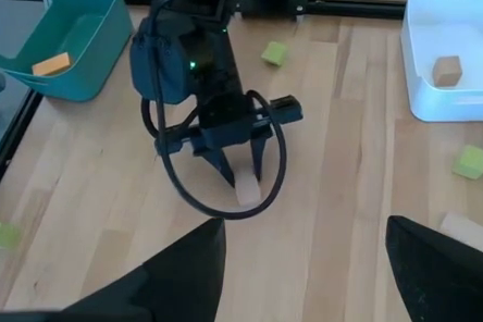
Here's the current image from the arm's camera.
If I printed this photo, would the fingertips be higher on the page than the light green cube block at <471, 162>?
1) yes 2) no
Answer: 2
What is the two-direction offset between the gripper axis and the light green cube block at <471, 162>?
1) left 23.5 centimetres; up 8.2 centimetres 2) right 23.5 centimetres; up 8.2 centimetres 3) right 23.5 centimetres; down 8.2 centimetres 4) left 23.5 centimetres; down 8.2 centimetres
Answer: 3
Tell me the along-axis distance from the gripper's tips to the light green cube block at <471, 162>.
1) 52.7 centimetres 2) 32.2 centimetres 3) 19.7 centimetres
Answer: 2
